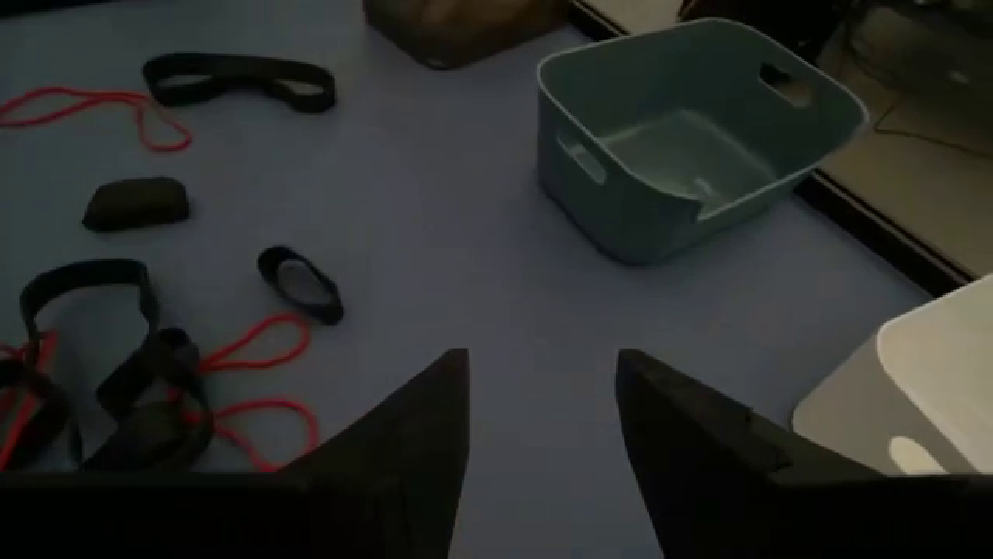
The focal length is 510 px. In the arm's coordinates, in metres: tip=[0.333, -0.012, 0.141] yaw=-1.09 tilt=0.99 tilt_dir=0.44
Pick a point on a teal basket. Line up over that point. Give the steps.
Teal basket: pixel (694, 118)
Going straight down, the gripper lands at: (502, 517)
Error right in the picture ≈ 0.163 m
Error up in the picture ≈ 0.319 m
Picture right, in the arm's axes = (cos(yaw), sin(yaw)) = (cos(-1.09), sin(-1.09)) = (0.462, -0.887)
Picture up, in the arm's axes = (-sin(yaw), cos(yaw)) = (0.887, 0.462)
Move = error right · picture right + error up · picture up = 0.163 · (0.462, -0.887) + 0.319 · (0.887, 0.462) = (0.358, 0.003) m
New position = tip + move = (0.333, -0.012) + (0.358, 0.003) = (0.691, -0.009) m
Distance to move = √(0.358² + 0.003²) = 0.358 m
Lined up already (within 0.02 m)? 0.358 ≥ 0.02, so no
